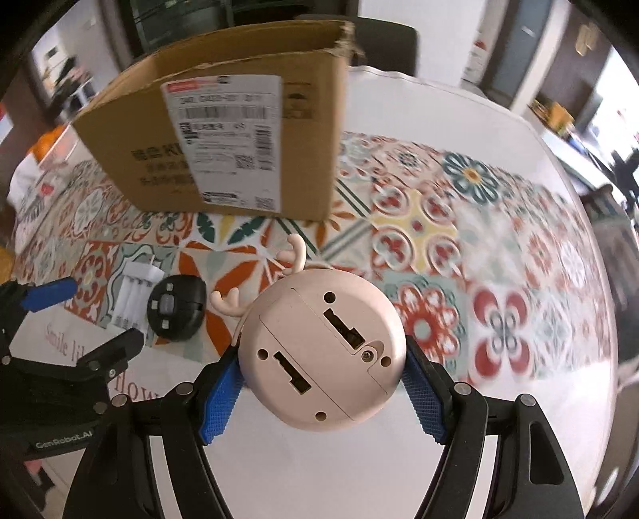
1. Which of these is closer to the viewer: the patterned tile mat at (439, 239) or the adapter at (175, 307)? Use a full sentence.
Between the patterned tile mat at (439, 239) and the adapter at (175, 307), the one more in the foreground is the adapter.
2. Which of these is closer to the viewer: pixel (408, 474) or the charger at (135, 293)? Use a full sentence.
Between pixel (408, 474) and the charger at (135, 293), the one more in the foreground is pixel (408, 474).
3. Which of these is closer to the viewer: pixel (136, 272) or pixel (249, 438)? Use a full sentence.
Between pixel (136, 272) and pixel (249, 438), the one more in the foreground is pixel (249, 438).
